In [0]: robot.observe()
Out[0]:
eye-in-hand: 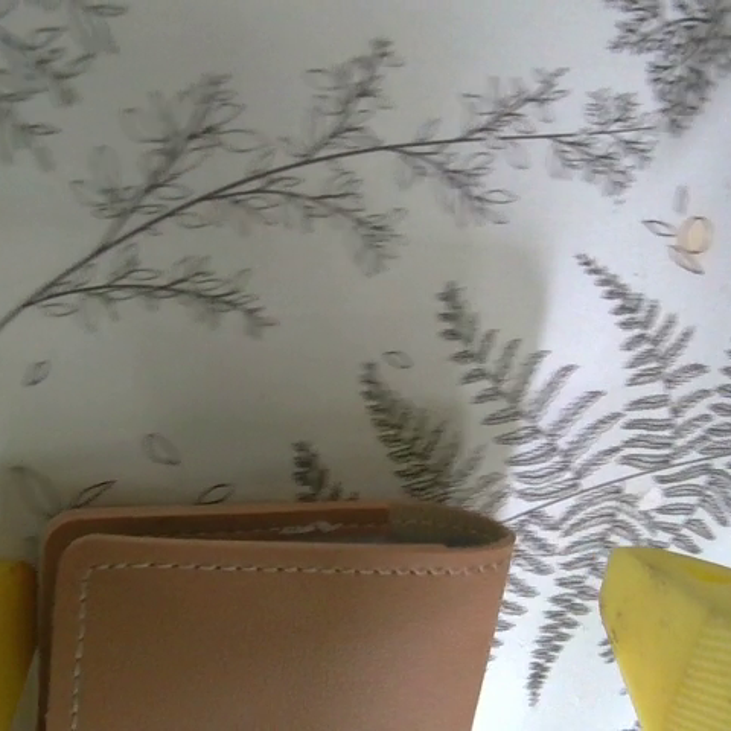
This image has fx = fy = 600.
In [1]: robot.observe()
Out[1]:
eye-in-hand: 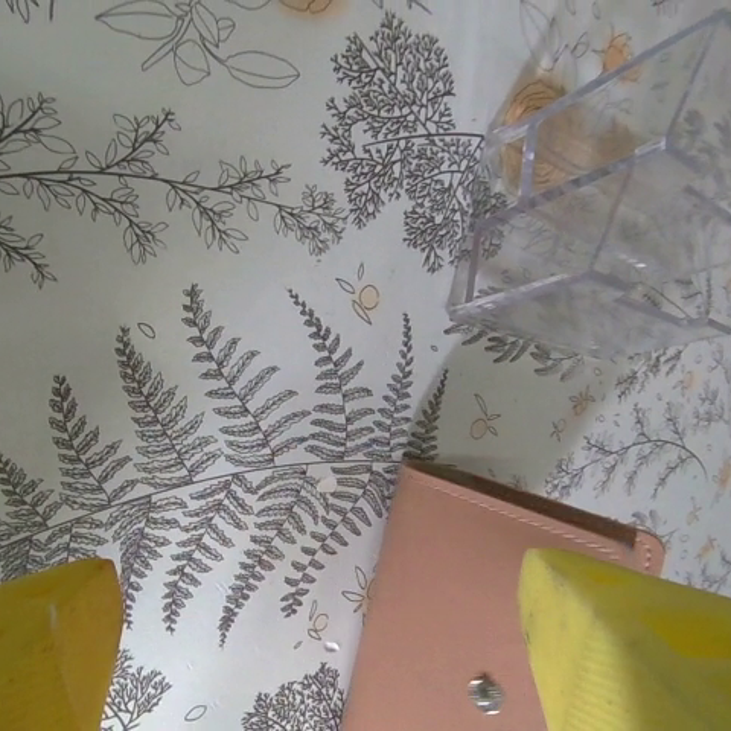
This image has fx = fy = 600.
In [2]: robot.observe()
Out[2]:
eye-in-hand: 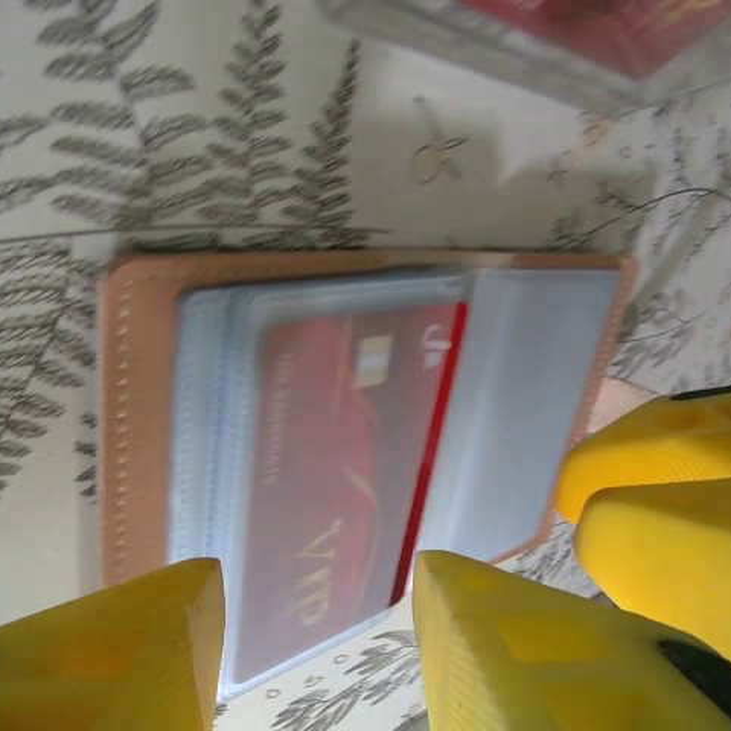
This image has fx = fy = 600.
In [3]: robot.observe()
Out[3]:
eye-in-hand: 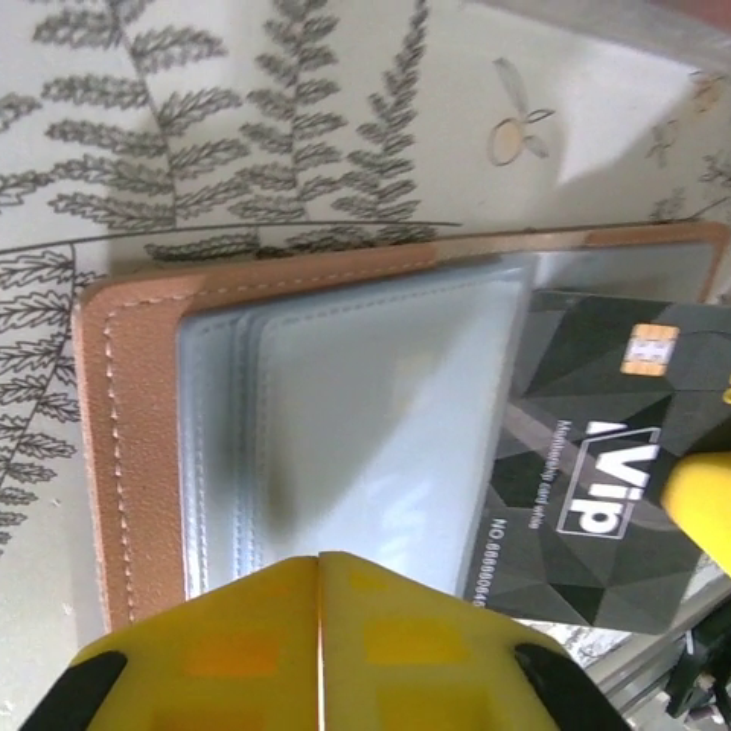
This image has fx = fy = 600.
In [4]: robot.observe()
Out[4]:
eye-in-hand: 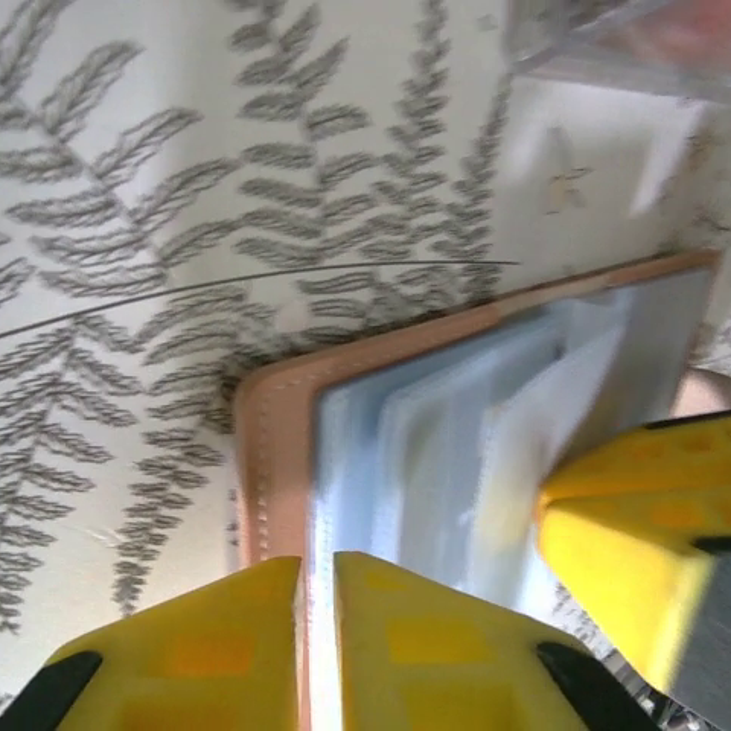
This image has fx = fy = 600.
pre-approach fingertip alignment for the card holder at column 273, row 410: 0.007 m to the left / 0.025 m up.
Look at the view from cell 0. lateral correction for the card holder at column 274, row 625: 0.007 m to the left.
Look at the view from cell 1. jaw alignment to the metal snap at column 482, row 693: 0.045 m to the right / 0.076 m down.
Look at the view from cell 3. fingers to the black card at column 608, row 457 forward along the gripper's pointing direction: 0.038 m.
